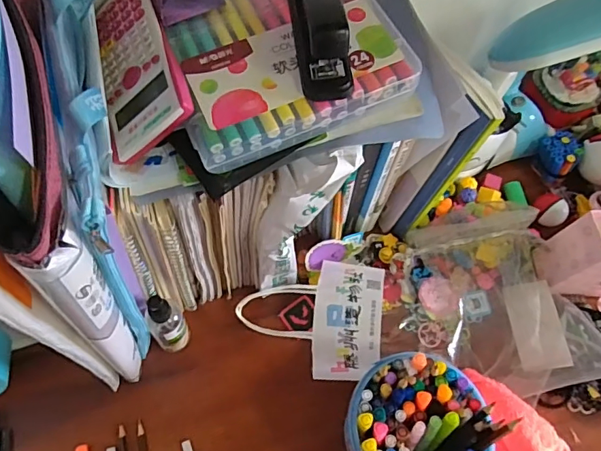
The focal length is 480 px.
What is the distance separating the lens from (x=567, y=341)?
0.600 metres

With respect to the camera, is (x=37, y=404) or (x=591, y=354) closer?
(x=37, y=404)

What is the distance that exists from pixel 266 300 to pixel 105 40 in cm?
35.7

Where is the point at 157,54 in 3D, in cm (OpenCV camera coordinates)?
(-11.2, -13.4, 36.4)

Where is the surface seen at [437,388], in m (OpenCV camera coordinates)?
(0.131, 0.156, 0.466)

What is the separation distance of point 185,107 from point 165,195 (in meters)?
0.077

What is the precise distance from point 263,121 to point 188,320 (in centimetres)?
32.8

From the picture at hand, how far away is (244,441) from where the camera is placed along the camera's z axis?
55.1cm

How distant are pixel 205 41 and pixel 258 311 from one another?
344 millimetres

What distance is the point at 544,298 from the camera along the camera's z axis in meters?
0.609

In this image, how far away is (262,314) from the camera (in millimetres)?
609

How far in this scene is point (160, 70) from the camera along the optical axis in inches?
14.21

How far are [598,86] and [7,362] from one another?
882mm

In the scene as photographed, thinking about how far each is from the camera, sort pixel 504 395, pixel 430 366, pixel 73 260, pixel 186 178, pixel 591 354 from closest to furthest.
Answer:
pixel 73 260 → pixel 186 178 → pixel 430 366 → pixel 504 395 → pixel 591 354

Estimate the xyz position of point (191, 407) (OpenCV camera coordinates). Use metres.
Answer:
(-0.127, 0.211, 0.560)

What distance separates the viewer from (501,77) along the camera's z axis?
0.591m

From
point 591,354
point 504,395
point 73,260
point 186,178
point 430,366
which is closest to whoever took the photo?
point 73,260

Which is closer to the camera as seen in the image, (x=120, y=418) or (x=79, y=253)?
(x=79, y=253)

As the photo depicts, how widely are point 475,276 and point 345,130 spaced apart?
14.05 inches

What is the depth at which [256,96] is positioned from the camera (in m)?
0.359

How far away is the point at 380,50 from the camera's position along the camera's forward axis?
0.375 metres

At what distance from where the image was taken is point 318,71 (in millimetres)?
359

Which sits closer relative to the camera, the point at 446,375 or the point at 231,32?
the point at 231,32
